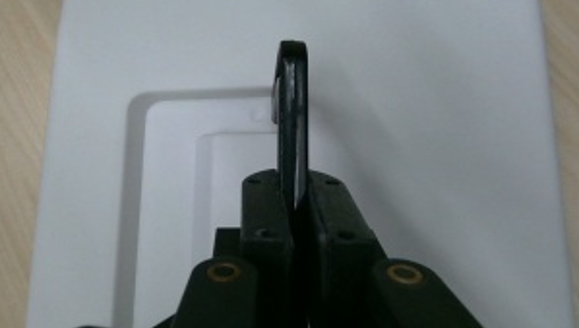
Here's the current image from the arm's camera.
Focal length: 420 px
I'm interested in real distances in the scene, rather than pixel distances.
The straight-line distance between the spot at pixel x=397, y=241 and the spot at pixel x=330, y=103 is 5 centimeters.
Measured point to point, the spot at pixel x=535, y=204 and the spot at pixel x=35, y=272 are 17 centimeters apart.
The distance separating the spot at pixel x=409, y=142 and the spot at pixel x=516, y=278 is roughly 5 centimeters.
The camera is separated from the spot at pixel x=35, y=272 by 14 centimeters.
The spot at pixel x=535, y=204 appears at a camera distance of 14 centimeters.
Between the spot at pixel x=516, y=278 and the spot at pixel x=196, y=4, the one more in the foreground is the spot at pixel x=516, y=278.
